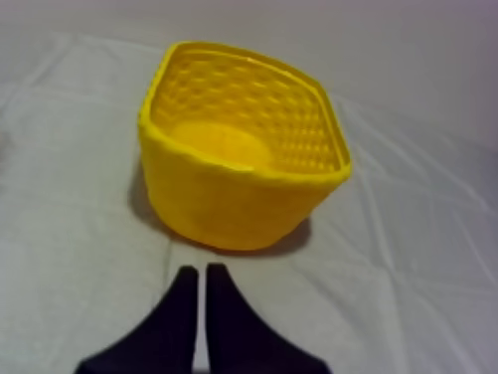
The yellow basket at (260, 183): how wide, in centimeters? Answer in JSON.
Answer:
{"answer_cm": 16.2}
